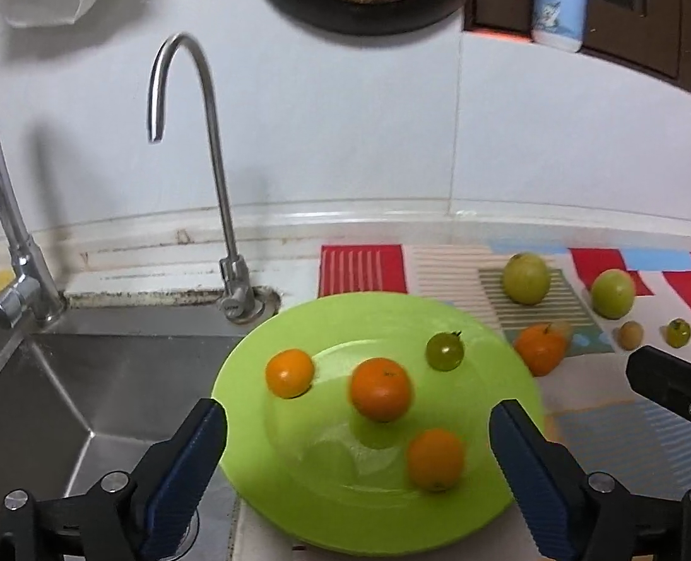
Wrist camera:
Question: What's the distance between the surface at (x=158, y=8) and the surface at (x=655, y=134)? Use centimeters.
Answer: 58.6 cm.

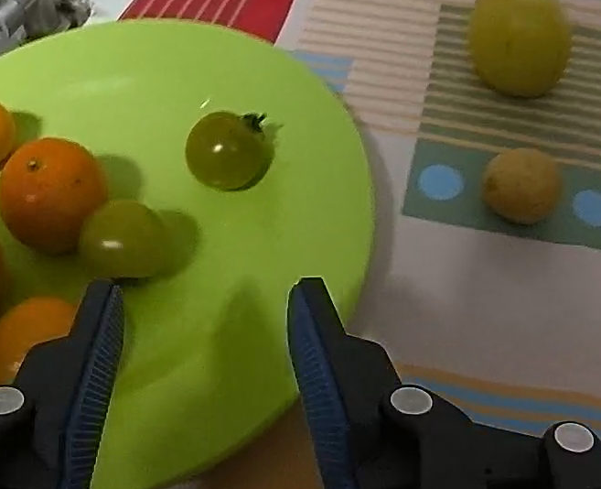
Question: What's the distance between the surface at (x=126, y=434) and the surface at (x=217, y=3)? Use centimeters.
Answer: 22.5 cm.

